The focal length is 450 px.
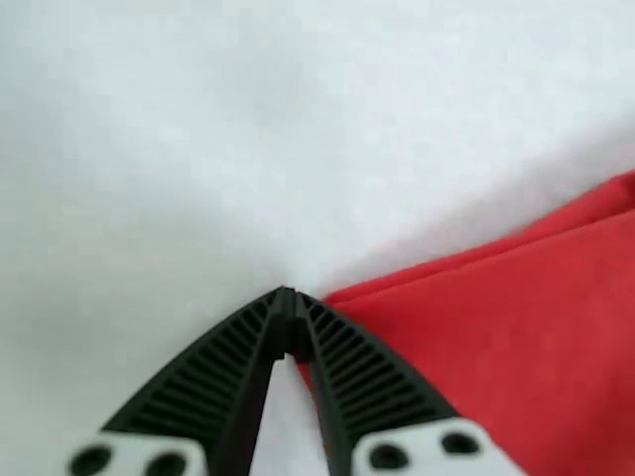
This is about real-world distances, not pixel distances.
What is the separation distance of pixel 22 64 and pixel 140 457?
3.89 inches

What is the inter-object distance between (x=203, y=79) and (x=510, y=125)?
84 millimetres

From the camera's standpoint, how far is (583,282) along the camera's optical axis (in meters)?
0.14

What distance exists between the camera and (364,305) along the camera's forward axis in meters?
0.13

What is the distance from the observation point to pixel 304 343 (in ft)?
0.37

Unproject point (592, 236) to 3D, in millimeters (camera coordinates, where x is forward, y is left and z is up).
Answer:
(130, -80, 1)

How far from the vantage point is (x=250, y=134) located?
4.76 inches

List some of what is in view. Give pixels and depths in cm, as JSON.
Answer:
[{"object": "red shirt", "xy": [496, 338], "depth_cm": 13.8}]

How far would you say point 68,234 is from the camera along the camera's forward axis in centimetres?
12.4

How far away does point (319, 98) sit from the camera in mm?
120

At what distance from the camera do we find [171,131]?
0.393 feet

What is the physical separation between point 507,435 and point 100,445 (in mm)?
123

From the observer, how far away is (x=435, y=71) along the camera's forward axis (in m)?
0.12

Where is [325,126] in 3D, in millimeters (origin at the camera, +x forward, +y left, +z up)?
(122, -2, 30)

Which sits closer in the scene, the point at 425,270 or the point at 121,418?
the point at 121,418

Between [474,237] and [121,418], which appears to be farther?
[474,237]
